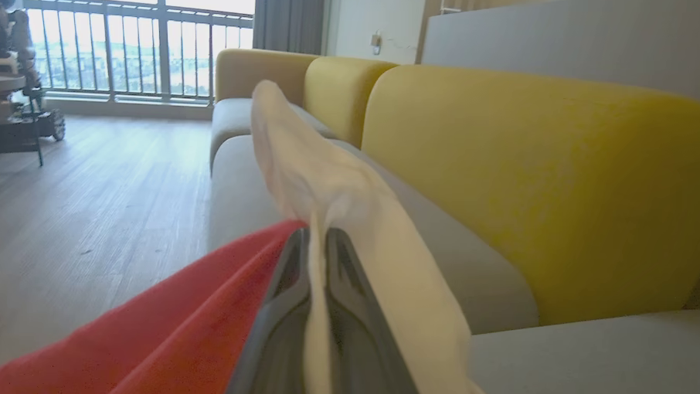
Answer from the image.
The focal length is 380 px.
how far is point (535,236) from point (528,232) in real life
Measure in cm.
2
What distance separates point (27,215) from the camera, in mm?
1356
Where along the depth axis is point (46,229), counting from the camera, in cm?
128
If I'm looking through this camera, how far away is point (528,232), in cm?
78
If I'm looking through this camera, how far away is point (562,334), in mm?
507
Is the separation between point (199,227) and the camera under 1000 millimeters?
Nope
